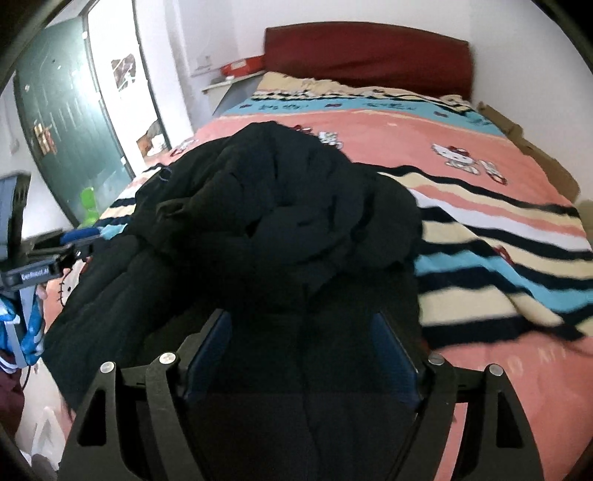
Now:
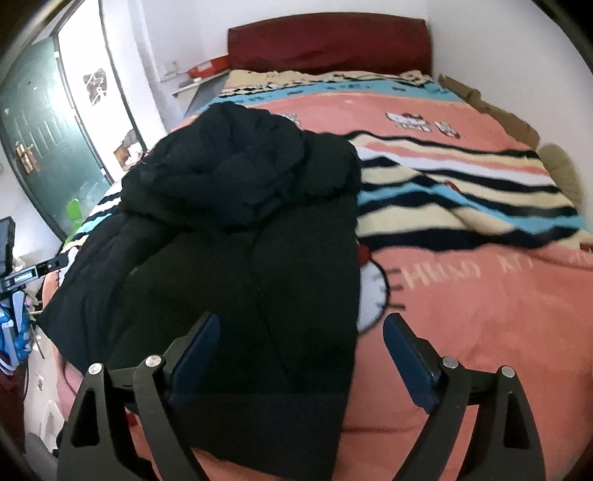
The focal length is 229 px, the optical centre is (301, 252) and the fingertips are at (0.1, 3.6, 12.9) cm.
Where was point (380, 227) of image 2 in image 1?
[442, 316]
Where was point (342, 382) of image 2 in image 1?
out of view
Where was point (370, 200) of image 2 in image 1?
[429, 272]
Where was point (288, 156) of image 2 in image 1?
[347, 215]
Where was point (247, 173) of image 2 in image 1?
[298, 238]
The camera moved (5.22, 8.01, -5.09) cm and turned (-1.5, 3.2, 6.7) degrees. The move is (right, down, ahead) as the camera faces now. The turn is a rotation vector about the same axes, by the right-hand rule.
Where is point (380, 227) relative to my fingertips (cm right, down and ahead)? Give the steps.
In image 1: (442, 316)
Lens distortion: too large to triangulate
Depth by eye ≈ 28.2 cm
Right of the camera ≈ 10.1 cm
Down from the camera ≈ -3.2 cm
Offset = (right, down, depth) - fingertips = (10.1, -3.2, 28.2) - (0.1, 3.6, 12.9) = (10.0, -6.8, 15.3) cm
If I closed now, would that point be between the fingertips? no
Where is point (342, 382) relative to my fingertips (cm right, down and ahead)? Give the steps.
In image 1: out of view, so can't triangulate
Depth by eye ≈ 14.6 cm
Right of the camera ≈ 3.0 cm
Down from the camera ≈ 9.5 cm
Offset = (right, down, depth) - fingertips = (3.0, 9.5, 14.6) - (0.1, 3.6, 12.9) = (2.9, 5.9, 1.7) cm
If I closed now, would that point be between the fingertips? no
